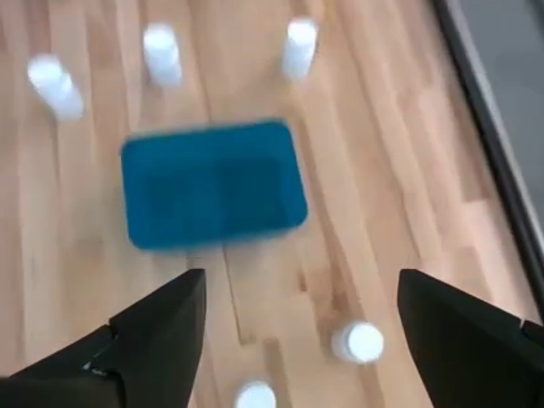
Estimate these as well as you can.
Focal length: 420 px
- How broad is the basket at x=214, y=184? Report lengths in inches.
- 5 in
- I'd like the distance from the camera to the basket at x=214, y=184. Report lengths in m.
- 0.50 m
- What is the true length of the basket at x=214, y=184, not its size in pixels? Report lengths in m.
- 0.20 m
